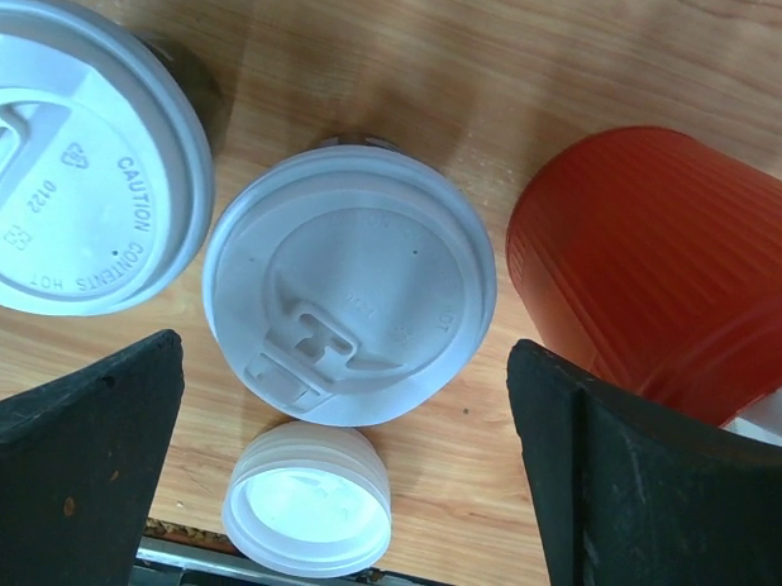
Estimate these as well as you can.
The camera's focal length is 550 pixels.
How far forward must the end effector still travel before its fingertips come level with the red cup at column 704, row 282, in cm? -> 0.7 cm
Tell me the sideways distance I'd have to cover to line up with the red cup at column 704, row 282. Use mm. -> Right by 94 mm
